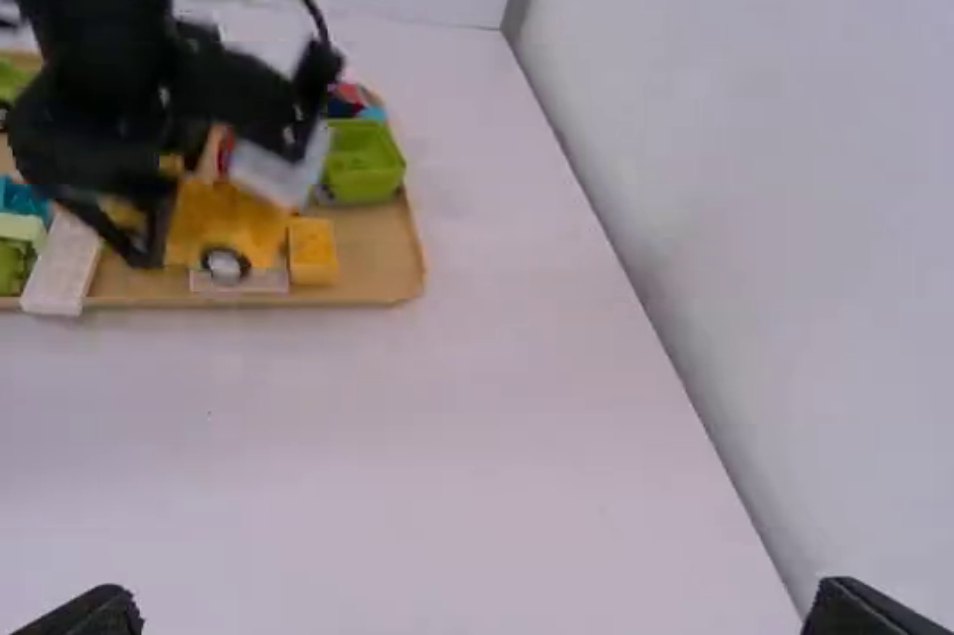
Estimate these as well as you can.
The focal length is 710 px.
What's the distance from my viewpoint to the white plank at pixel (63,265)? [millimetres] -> About 443 mm
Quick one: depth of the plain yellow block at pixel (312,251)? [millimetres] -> About 497 mm
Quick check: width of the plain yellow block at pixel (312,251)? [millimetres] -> About 35 mm
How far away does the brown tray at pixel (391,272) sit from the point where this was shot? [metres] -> About 0.535 m
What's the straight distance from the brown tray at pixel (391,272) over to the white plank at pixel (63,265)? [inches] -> About 8.6 in
